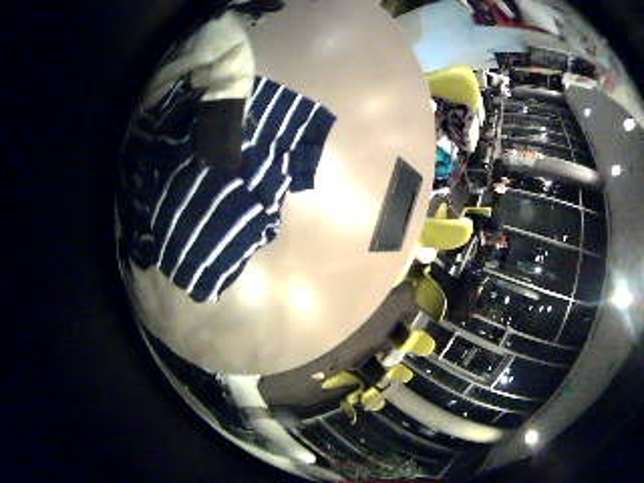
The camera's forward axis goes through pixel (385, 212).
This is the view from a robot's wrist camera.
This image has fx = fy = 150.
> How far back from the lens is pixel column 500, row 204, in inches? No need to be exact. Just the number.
229
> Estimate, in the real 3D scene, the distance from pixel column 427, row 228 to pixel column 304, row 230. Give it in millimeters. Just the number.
804
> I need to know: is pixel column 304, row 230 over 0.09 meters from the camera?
Yes
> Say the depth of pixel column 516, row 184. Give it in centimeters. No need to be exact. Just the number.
275
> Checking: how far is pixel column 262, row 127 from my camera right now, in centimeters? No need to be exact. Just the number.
13
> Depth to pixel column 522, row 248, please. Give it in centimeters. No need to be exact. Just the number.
496
